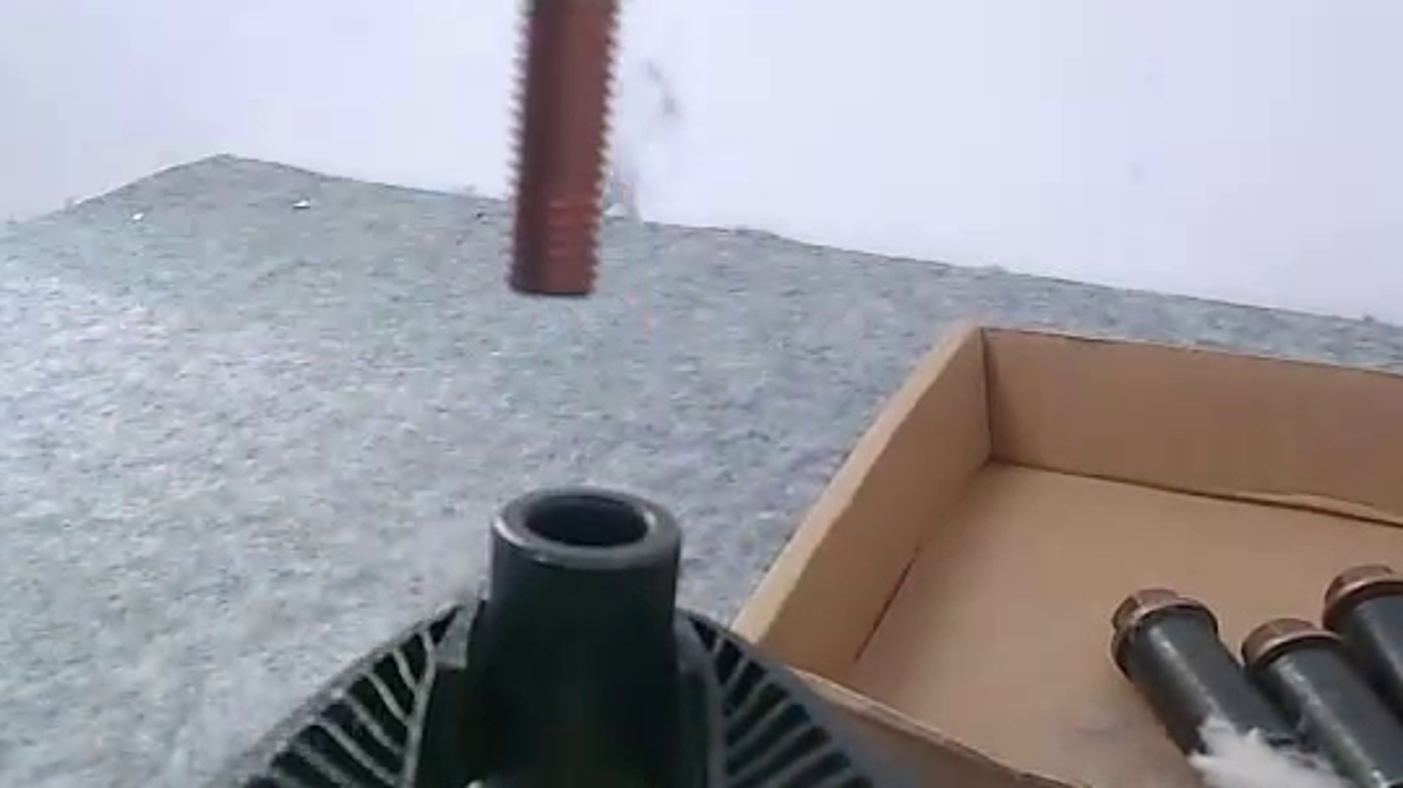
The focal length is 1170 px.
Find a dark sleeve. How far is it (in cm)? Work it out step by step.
Position in the image: (585, 575)
Opposite edges: (474, 682), (677, 684)
Size in the image = √((677 − 474)² + (684 − 682)²) = 203 px
Actual size ≈ 2.0 cm
Distance = focal length × actual size ÷ size in the image = 1170 × 2.0 ÷ 203 = 11.5 cm
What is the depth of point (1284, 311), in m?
0.400
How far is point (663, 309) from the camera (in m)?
0.445
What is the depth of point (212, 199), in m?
0.623
